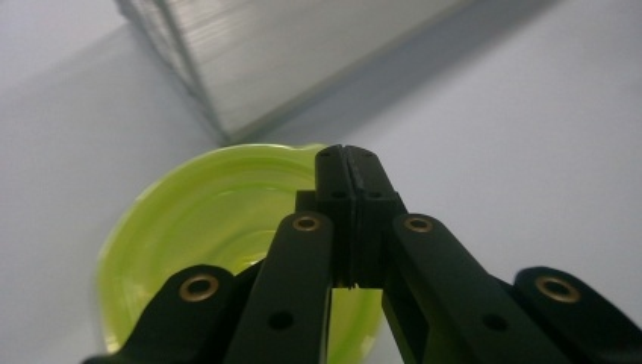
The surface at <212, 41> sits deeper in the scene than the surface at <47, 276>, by 6.0cm.
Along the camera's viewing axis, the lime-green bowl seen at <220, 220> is 16.7cm out.
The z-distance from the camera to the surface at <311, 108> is 23.2cm.
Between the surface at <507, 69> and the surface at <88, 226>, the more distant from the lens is the surface at <507, 69>.
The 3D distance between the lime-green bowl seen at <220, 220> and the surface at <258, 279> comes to 11.3cm.
